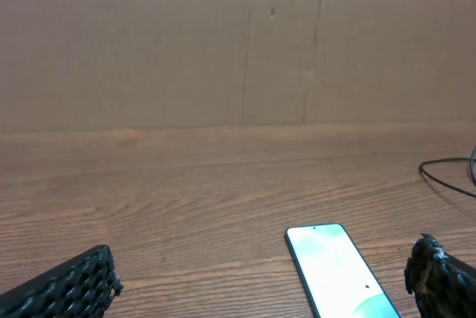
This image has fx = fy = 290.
Prompt: From the wrist camera view, how far is the phone from the fingertips (mm)? Format: JSON
Response: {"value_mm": 225}

